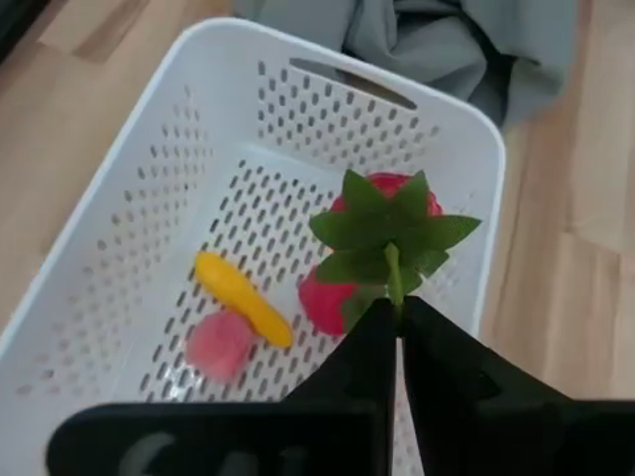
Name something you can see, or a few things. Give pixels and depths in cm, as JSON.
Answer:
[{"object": "leaf crown", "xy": [392, 237], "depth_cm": 11.5}, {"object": "bin", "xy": [167, 172], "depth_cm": 20.9}]

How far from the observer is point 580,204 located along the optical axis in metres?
0.280

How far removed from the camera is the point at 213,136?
0.242 m

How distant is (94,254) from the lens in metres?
0.169

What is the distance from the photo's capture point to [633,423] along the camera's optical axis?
3.2cm

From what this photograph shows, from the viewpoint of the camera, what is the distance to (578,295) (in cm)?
25.8

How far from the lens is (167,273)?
0.232 m

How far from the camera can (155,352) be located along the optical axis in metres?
0.221

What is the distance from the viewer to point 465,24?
0.273m

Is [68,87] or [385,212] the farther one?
[68,87]

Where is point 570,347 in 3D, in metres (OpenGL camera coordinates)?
(0.155, -0.067, -0.247)

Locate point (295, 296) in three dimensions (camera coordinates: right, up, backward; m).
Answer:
(-0.011, -0.032, -0.238)

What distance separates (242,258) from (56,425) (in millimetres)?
112

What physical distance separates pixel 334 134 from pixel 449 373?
0.187 meters

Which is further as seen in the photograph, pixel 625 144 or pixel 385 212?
pixel 625 144

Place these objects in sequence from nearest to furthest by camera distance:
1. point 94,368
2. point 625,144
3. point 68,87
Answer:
point 94,368 → point 68,87 → point 625,144

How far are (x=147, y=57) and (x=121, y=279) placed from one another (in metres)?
0.158

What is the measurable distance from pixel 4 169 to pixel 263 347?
0.170 metres
